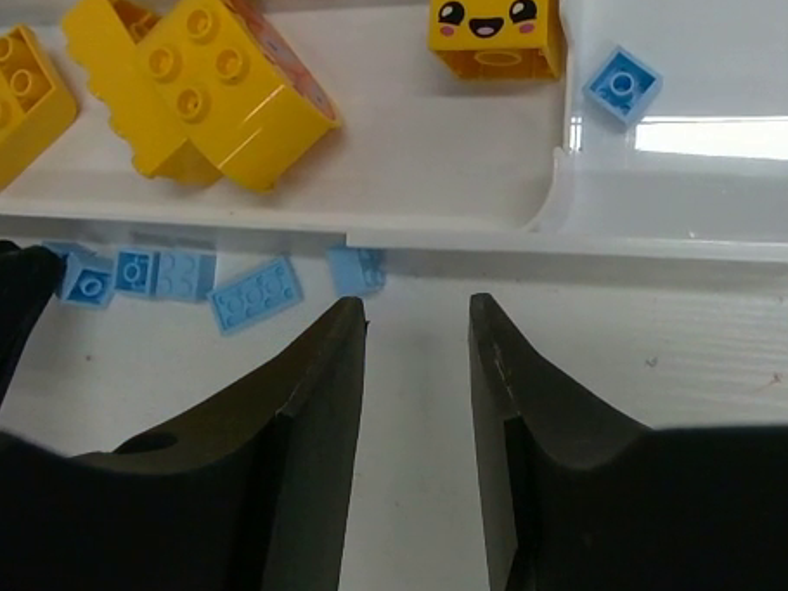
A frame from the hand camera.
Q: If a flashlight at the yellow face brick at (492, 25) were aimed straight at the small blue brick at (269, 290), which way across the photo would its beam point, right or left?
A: left
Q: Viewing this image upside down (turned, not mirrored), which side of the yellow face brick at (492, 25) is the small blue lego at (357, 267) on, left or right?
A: right
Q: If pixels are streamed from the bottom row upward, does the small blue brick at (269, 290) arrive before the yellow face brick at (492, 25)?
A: yes
